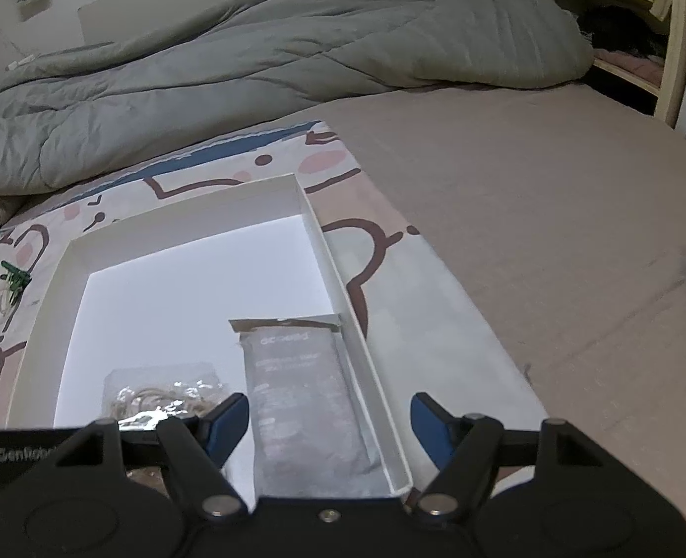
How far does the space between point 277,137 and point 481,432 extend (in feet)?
1.843

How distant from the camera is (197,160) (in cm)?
52.0

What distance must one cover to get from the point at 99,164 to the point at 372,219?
22.25 inches

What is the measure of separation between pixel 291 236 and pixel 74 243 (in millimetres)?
249

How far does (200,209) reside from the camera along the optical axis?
36.1 cm

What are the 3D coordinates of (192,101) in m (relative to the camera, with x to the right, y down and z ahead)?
(-0.278, -0.340, 0.598)

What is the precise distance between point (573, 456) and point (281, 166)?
0.471 m

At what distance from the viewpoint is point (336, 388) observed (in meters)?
0.223

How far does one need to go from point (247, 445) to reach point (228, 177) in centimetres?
36.7

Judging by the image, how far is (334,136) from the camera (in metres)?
0.492

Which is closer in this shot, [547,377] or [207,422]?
[207,422]

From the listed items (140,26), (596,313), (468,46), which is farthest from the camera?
(140,26)

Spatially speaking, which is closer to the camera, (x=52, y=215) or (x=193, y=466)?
(x=193, y=466)

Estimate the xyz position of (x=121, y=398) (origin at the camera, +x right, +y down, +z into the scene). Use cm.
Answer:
(-14.7, 7.7, 20.3)

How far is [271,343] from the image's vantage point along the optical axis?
0.810 feet

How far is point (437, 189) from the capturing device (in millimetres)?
436

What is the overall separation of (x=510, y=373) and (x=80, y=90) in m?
0.941

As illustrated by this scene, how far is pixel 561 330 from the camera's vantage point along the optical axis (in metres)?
0.275

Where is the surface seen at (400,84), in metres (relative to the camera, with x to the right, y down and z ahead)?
(0.124, -0.422, 0.714)

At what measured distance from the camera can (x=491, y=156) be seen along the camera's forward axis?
1.622 feet

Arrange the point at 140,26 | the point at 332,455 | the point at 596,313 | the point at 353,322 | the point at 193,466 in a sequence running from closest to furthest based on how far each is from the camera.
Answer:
the point at 193,466 → the point at 332,455 → the point at 353,322 → the point at 596,313 → the point at 140,26

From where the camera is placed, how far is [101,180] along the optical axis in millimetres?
579
